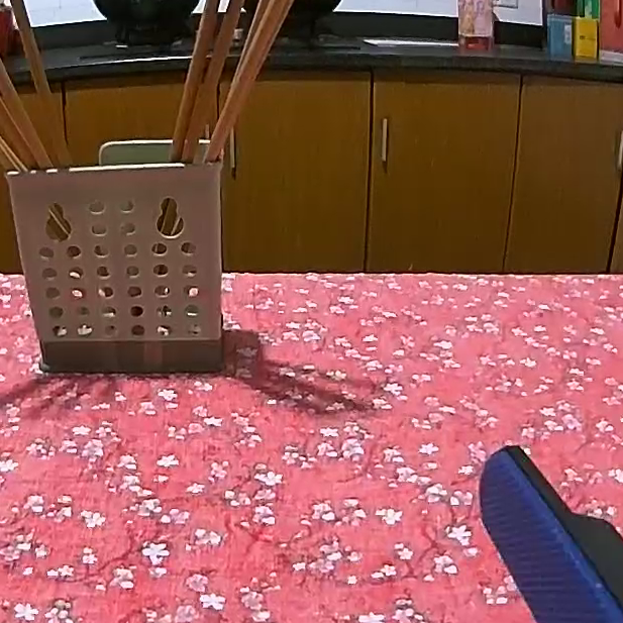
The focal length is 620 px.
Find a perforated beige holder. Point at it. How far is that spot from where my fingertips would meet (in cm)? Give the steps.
Where the fingertips would meet: pixel (228, 450), depth ≈ 12.9 cm
Perforated beige holder: pixel (120, 248), depth ≈ 38.5 cm
Ahead = object depth - fingertip depth = 38.5 - 12.9 = 25.6 cm
Right of the fingertips ≈ -6.5 cm
Down from the fingertips ≈ -5.5 cm
Total distance = √(ahead² + right² + down²) = √(25.6² + (-6.5)² + (-5.5)²) = 27.0 cm
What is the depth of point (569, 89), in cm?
146.5
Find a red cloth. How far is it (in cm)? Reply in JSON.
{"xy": [226, 622], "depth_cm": 23.5}
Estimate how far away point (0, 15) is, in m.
1.84
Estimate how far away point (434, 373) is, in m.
0.41
